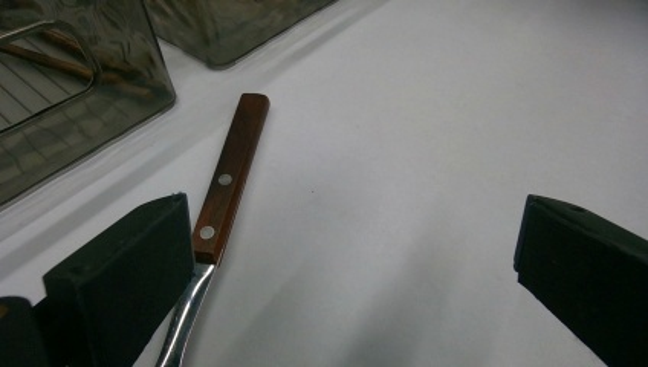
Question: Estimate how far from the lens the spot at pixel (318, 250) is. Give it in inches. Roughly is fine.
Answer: 6 inches

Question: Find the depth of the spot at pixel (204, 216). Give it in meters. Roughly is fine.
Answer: 0.14 meters

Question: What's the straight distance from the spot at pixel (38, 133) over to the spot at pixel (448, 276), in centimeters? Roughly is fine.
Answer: 18 centimeters

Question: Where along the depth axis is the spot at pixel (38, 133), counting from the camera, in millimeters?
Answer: 140 millimeters

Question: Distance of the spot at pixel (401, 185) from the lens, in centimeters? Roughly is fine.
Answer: 17 centimeters

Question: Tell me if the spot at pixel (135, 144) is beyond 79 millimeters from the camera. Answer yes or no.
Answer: Yes

